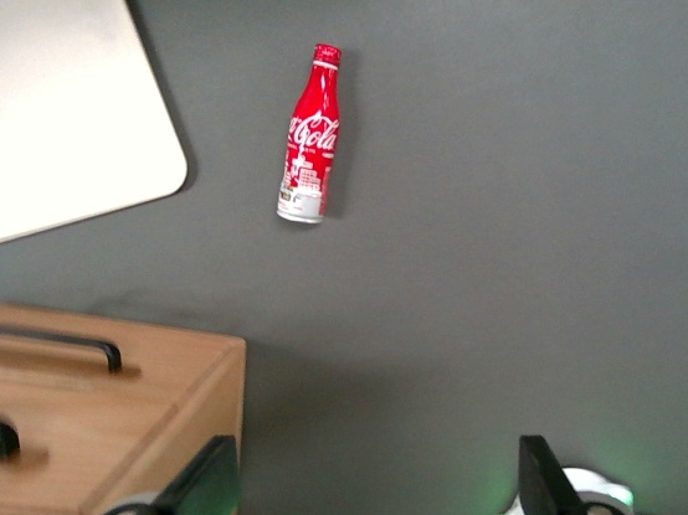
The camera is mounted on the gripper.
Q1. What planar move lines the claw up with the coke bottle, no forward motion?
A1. Left by 83 mm / up by 180 mm.

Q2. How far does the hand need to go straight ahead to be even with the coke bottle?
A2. 367 mm.

